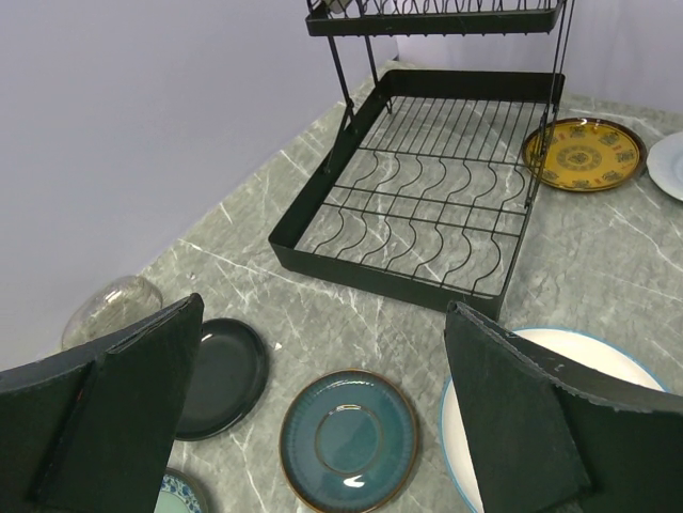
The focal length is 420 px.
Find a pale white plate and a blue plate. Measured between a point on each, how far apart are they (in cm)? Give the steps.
Pale white plate: pixel (582, 347), depth: about 41.0 cm
Blue plate: pixel (349, 426), depth: about 42.9 cm
Offset across the image: about 24.5 cm
Depth offset = 42.9 - 41.0 = 1.9 cm
Total distance = sqrt(offset across the image^2 + depth offset^2) = sqrt(24.5^2 + 1.9^2) = 24.6 cm
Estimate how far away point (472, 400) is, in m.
0.118
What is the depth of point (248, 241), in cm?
64.0
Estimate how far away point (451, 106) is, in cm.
71.5
